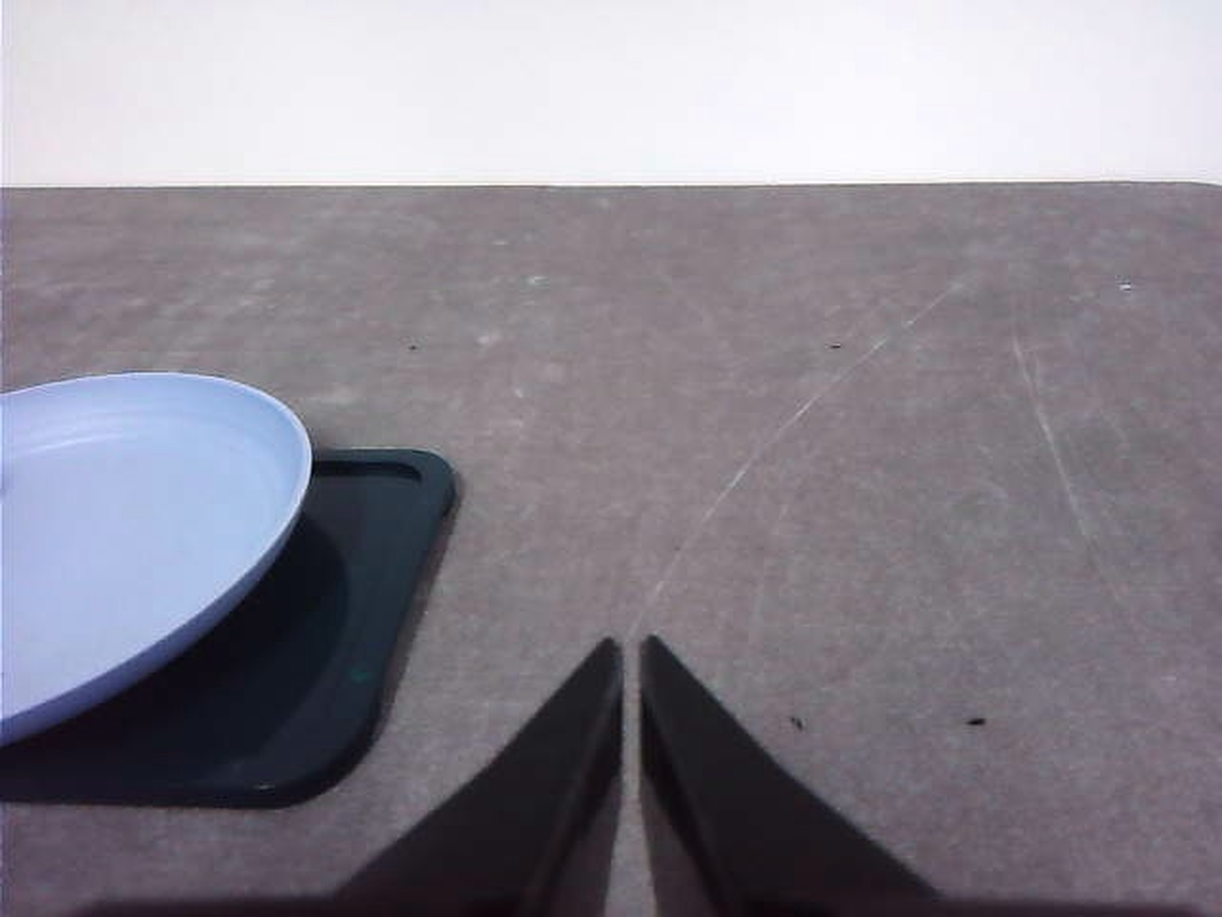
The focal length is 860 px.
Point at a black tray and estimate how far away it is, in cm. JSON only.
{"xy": [260, 715], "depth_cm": 25.4}
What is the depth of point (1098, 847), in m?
0.22
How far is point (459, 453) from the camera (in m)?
0.38
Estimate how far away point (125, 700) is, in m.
0.26
